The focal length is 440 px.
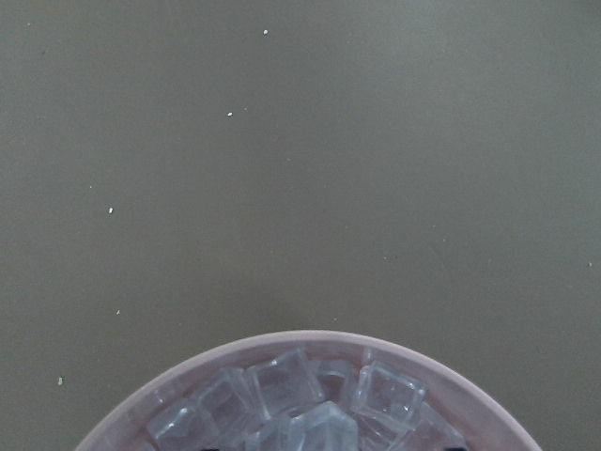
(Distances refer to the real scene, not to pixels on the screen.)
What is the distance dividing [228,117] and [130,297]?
12.6cm

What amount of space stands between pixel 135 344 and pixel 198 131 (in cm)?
13.4

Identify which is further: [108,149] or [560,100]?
[560,100]

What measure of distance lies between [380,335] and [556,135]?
7.00 inches

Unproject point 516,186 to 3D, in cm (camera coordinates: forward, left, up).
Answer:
(27.9, -13.8, 2.7)

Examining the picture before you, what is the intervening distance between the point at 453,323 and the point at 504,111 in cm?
14.6

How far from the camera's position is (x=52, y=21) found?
0.952 ft

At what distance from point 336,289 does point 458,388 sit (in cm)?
10.2

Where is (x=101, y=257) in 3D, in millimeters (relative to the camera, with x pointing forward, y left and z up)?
(256, 117, -17)

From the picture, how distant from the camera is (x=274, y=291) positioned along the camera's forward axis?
25.6 centimetres

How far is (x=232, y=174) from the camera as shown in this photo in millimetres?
272

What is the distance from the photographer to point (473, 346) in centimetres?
25.4

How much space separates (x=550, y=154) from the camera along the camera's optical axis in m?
0.285

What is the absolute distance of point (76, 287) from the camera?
25.2 centimetres

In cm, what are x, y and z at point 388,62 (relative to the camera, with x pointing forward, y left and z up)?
(29.5, -5.9, 11.2)

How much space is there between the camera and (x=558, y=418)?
247mm

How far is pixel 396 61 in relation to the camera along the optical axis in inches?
11.64

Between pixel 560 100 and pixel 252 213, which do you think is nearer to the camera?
pixel 252 213

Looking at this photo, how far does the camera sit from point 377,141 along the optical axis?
0.281 m

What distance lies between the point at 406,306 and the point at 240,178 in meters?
0.127

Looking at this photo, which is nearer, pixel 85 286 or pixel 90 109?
pixel 85 286

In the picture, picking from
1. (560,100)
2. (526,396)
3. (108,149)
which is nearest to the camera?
(526,396)

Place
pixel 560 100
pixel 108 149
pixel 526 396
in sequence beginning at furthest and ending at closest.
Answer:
pixel 560 100 → pixel 108 149 → pixel 526 396
